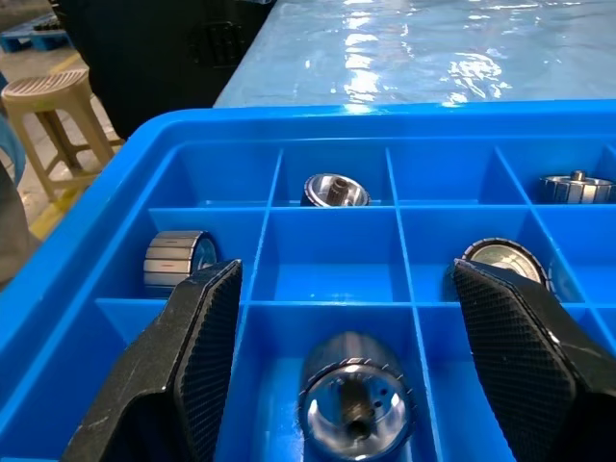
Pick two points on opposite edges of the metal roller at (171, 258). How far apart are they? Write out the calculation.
True size ≈ 3.0 cm
Opposite edges: (144, 278), (208, 233)
Size in the image = sqrt((208 - 144)^2 + (278 - 233)^2) = 78 px
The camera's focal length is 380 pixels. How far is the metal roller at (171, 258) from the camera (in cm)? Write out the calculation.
Depth = focal length * true size / size in the image = 380 * 3.0 / 78 = 14.6 cm
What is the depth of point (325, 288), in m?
0.17
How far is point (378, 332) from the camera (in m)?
0.13
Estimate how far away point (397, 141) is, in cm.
18.2
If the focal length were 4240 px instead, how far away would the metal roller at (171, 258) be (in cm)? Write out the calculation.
Depth = focal length * true size / size in the image = 4240 * 3.0 / 78 = 163.1 cm
